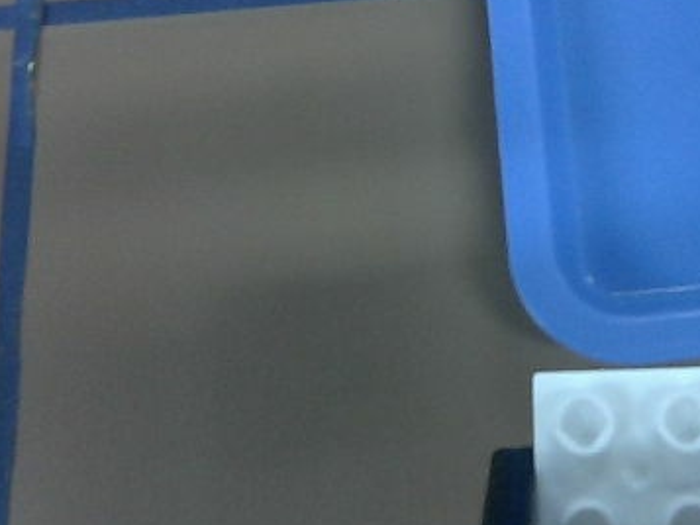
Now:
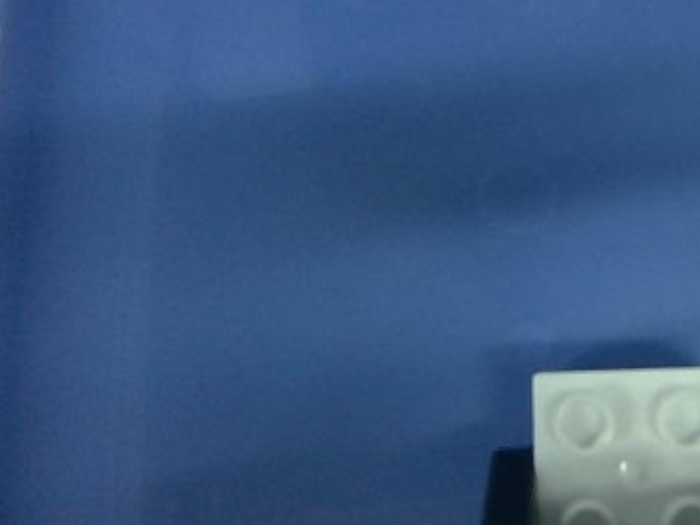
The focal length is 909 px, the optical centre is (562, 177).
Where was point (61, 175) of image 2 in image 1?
out of view
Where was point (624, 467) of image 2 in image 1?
moved
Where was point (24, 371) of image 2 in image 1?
out of view
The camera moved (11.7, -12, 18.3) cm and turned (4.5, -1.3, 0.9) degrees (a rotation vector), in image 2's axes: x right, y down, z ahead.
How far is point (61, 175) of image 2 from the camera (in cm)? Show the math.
In image 1: out of view, so can't triangulate
Depth by eye ≈ 18.6 cm
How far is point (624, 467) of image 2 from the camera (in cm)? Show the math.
In image 1: it moved, so can't triangulate
Depth by eye ≈ 14.2 cm
